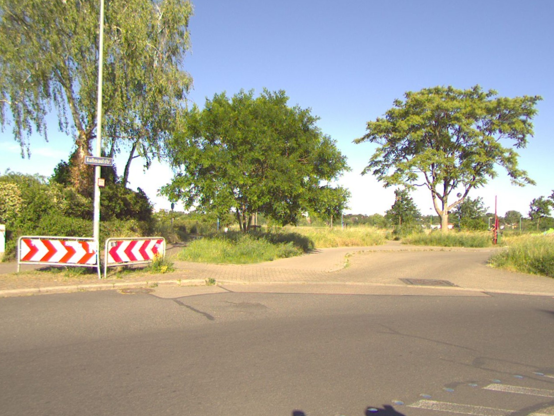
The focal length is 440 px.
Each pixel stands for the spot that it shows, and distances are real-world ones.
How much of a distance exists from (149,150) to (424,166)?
64.7ft

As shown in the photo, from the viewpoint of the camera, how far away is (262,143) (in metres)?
15.1

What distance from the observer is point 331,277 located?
11.6m

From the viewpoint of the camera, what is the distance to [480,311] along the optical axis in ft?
25.4

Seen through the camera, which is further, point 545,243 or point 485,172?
point 485,172

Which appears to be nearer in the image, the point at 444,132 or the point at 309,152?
the point at 309,152

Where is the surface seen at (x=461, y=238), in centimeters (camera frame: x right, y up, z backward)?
(1304, -211, -3256)

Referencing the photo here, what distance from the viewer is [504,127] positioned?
3217cm

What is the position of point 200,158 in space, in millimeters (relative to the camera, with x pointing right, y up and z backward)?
(-2697, 1680, -15208)

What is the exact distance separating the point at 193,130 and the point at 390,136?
22.9 m

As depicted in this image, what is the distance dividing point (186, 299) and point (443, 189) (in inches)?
1276

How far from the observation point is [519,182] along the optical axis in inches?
1303

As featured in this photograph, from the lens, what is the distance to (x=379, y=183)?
35482 mm

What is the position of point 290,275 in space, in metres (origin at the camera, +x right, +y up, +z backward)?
(0.34, -1.72, -11.66)

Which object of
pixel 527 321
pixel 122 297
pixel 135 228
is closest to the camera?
pixel 527 321

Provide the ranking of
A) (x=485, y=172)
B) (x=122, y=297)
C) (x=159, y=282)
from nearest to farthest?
(x=122, y=297), (x=159, y=282), (x=485, y=172)

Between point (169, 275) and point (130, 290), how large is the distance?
5.84 feet

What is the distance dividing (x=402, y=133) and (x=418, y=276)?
1028 inches

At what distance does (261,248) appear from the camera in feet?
54.0

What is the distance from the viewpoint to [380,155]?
36.6m

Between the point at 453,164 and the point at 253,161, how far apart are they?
932 inches

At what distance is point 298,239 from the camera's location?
794 inches
